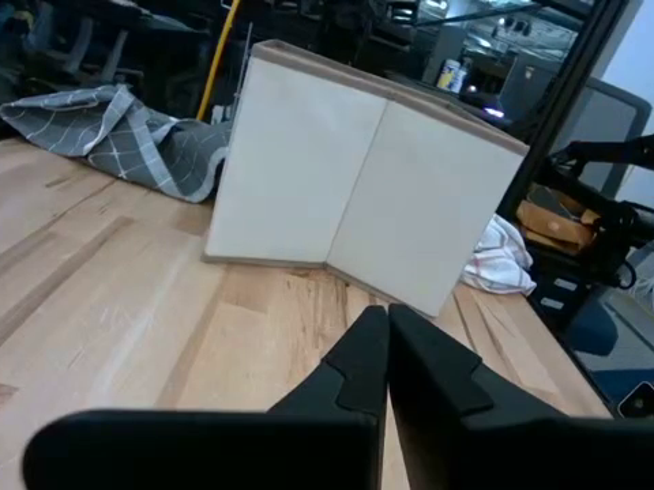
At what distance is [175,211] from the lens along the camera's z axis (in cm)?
52.2

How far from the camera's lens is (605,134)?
1373 millimetres

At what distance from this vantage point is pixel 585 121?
1.389 meters

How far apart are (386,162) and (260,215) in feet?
0.455

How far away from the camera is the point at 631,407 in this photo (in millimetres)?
413

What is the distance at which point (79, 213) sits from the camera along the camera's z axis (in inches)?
17.77

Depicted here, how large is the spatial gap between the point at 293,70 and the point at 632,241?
2.583 feet

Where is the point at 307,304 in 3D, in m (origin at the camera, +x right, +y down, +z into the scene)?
(-0.019, 0.058, 0.430)

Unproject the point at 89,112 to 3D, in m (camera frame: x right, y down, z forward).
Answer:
(-0.315, -0.176, 0.586)

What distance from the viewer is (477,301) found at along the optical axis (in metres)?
0.565

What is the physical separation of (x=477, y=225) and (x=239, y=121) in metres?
0.253

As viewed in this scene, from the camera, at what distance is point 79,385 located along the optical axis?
27.1 centimetres

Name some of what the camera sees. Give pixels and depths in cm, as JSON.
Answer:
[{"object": "open beige box", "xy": [357, 191], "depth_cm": 47.3}]

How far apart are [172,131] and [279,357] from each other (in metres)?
0.403

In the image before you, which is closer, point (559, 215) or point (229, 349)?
point (229, 349)

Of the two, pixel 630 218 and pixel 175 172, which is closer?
pixel 175 172

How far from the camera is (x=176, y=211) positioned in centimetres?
52.3

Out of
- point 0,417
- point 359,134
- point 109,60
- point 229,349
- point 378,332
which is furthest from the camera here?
point 109,60
